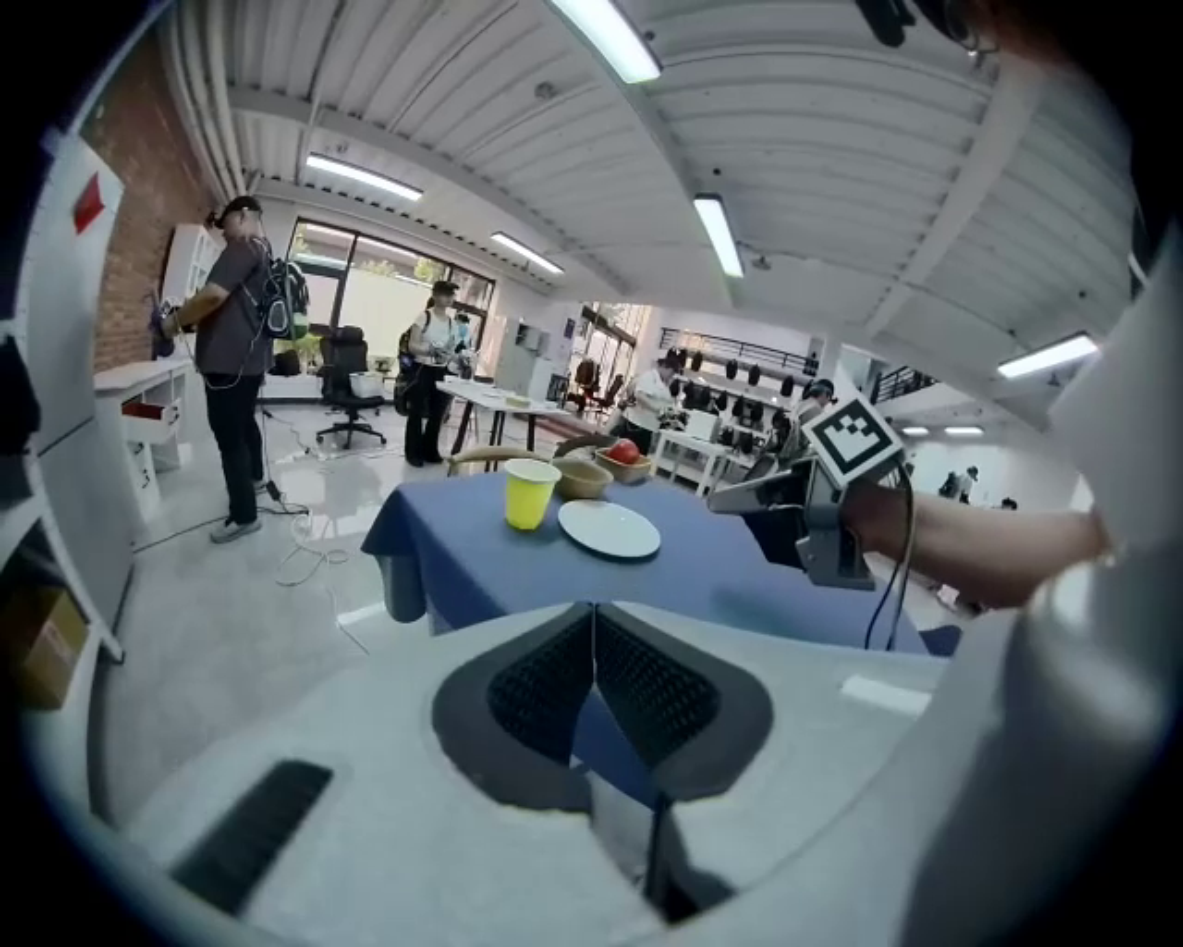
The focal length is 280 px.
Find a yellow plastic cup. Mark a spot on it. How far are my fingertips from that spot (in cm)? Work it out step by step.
Where the fingertips would meet: at (611, 597), depth ≈ 11.0 cm
Yellow plastic cup: at (529, 491), depth ≈ 33.3 cm
Forward = object depth - fingertip depth = 33.3 - 11.0 = 22.3 cm
Right of the fingertips ≈ -8.5 cm
Down from the fingertips ≈ -2.6 cm
Straight-line distance = √(forward² + right² + down²) = √(22.3² + (-8.5)² + (-2.6)²) = 24.0 cm
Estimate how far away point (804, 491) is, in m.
0.216
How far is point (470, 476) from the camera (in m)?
0.462
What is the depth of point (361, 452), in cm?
210.9
